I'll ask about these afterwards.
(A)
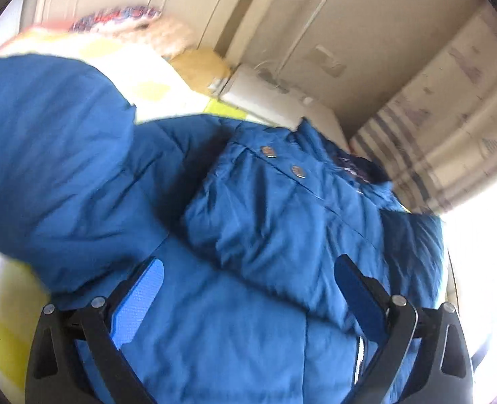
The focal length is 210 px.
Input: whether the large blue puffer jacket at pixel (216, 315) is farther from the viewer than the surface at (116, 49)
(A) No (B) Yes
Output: A
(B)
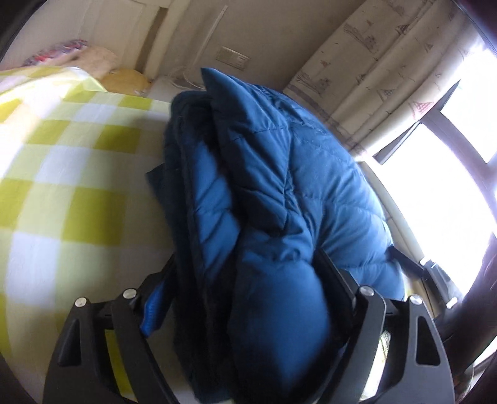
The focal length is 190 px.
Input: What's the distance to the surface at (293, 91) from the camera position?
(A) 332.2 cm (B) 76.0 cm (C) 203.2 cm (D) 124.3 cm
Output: B
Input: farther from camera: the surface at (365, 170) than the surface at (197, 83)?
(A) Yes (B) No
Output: B
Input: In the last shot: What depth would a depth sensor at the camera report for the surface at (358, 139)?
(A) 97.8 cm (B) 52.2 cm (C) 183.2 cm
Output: B
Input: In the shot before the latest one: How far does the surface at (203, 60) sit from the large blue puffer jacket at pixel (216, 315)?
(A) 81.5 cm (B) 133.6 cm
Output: A
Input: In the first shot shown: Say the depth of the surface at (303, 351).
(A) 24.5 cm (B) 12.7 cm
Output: B
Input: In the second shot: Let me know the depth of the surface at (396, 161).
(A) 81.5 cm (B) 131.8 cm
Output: A
